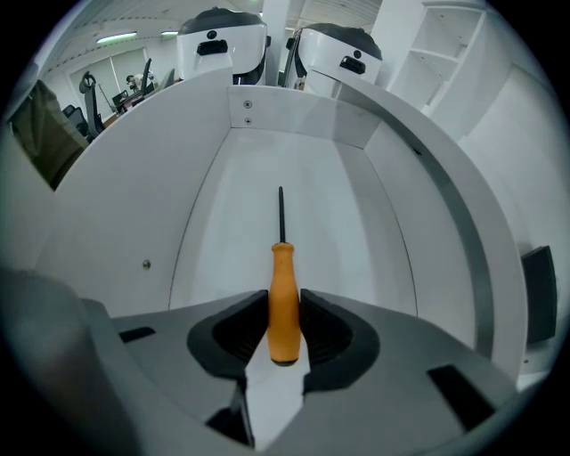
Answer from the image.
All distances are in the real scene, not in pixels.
The straight-line distance between the point at (386, 191) and the point at (310, 280) is 0.208 m.
The estimated depth of the handle at pixel (283, 303) from the camera is 0.097 m.
Along the camera's viewing axis, the back wall at pixel (293, 124) is 0.216 m out.
